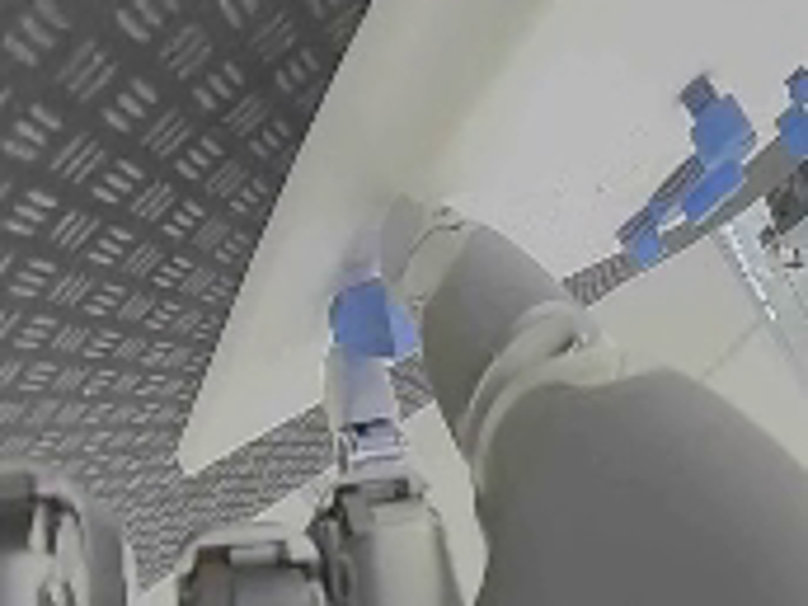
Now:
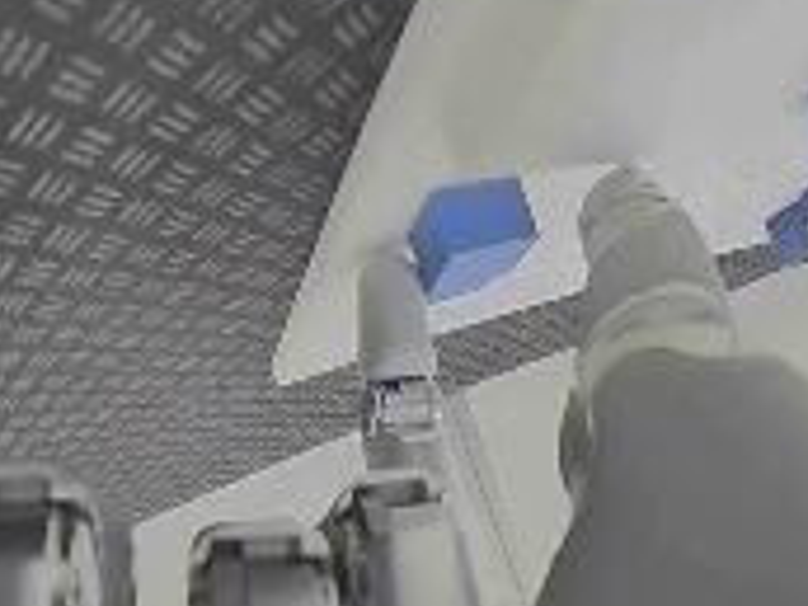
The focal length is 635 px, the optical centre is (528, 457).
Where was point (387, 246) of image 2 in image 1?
[300, 302]
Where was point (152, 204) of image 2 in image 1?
[84, 277]
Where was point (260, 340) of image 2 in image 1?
[169, 429]
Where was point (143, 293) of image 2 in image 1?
[63, 384]
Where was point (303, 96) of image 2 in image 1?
[236, 149]
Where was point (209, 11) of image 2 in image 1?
[165, 61]
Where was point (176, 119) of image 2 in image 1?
[118, 181]
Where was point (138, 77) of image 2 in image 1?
[90, 134]
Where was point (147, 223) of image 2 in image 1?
[77, 299]
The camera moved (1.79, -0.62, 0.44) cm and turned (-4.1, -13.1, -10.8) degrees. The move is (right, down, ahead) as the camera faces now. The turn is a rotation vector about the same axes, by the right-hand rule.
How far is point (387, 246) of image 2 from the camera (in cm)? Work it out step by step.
In image 1: (300, 302)
Lens distortion: too large to triangulate
Estimated depth ≈ 13.0 cm
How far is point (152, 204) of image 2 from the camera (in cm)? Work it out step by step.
In image 1: (84, 277)
Lens distortion: too large to triangulate
Estimated depth ≈ 8.8 cm
